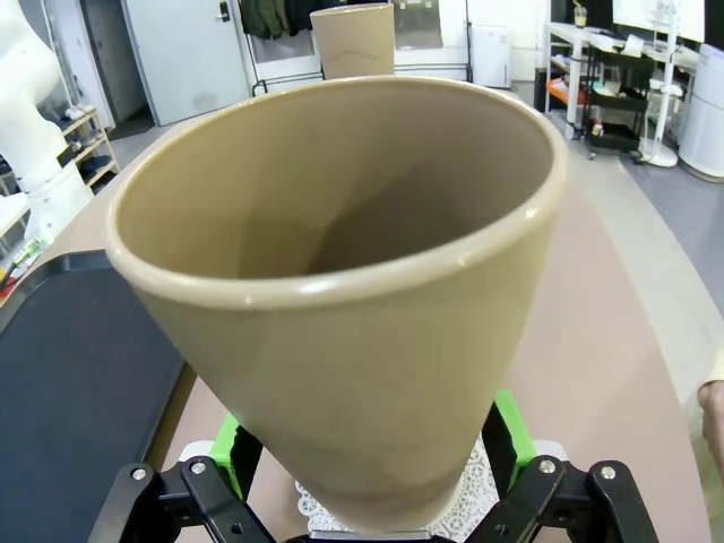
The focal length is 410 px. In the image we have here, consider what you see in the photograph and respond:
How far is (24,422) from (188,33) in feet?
13.28

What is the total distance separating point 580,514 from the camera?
0.08 m

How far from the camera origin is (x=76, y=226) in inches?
16.33

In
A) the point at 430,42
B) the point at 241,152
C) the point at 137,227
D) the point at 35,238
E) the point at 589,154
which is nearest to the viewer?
the point at 137,227

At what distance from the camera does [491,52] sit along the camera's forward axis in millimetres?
3013

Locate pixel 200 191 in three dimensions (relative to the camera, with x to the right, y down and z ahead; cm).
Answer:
(-3.8, -2.1, 8.7)

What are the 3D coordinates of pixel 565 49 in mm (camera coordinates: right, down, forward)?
(1440, -1703, 2371)

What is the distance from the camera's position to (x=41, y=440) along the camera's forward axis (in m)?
0.19

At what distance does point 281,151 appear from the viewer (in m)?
0.10

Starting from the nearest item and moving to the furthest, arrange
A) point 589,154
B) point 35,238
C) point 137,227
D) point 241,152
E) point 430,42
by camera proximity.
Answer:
point 137,227
point 241,152
point 35,238
point 589,154
point 430,42

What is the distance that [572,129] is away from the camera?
7.577 feet

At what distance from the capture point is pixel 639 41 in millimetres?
1680

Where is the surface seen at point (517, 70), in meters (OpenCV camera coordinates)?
(1.394, -1.966, 3.232)

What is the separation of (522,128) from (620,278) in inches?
9.02

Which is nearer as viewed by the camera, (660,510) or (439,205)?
(439,205)

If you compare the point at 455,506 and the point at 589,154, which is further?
the point at 589,154

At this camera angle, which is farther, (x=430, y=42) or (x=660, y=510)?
(x=430, y=42)

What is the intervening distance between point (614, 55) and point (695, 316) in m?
1.55

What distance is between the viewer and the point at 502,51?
2.99 meters

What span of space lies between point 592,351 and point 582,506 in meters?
0.15

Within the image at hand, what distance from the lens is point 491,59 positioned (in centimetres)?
305.8

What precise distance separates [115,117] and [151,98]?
847 mm

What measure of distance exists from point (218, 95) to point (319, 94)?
163.96 inches
